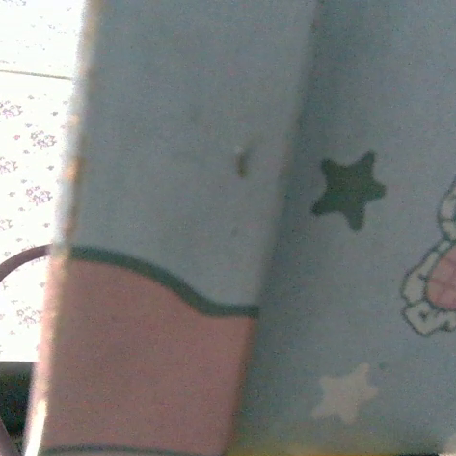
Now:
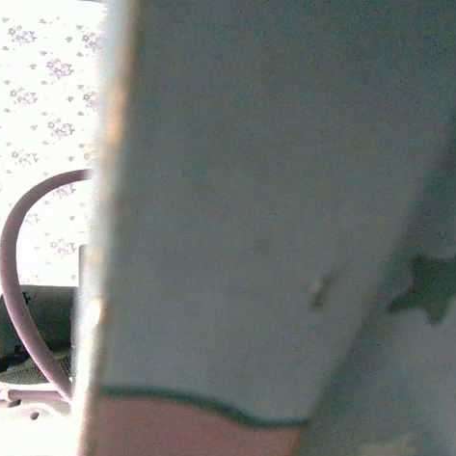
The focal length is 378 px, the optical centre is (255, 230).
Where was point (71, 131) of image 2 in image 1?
[49, 198]
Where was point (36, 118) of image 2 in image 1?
[14, 185]
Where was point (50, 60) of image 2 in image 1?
[34, 131]
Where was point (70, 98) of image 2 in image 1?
[51, 167]
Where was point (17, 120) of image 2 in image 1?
out of view
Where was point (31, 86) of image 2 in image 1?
[10, 155]
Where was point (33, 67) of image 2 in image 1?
[16, 137]
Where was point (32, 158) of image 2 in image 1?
[6, 224]
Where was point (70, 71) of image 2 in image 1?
[52, 143]
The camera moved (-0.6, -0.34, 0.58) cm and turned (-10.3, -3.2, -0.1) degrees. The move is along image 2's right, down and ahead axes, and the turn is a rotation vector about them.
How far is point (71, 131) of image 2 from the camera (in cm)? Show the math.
Same point in image 1: (49, 198)
Lens distortion: small
Without the rotation = (49, 198) rotated by (10.3, 3.2, 0.1) degrees = (70, 129)
Shift in y = 129 - 131 = -2 px, too small to triangulate
Depth by eye ≈ 72.8 cm
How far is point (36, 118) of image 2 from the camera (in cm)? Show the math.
Same point in image 1: (14, 185)
Lens distortion: small
Without the rotation = (14, 185) rotated by (10.3, 3.2, 0.1) degrees = (34, 116)
Shift in x = 34 - 36 = -2 px, too small to triangulate
Depth by eye ≈ 71.4 cm
